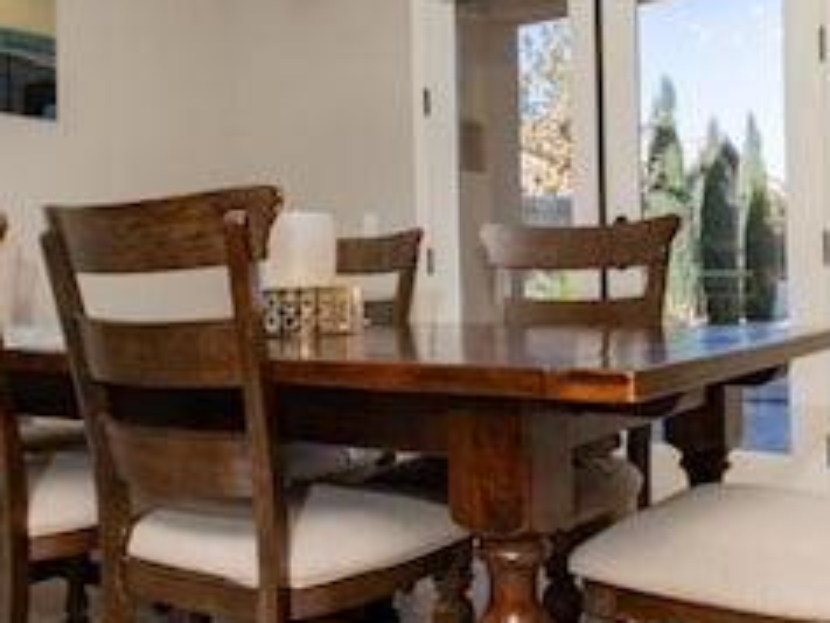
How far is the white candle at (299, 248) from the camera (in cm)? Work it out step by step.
Edge pixels: (299, 209), (299, 287)
True span ≈ 16.3 cm
Span in the image = 287 − 209 = 78 px
Focal length ≈ 1030 px
Distance = focal length × true span ÷ span in the image = 1030 × 16.3 ÷ 78 = 215.2 cm
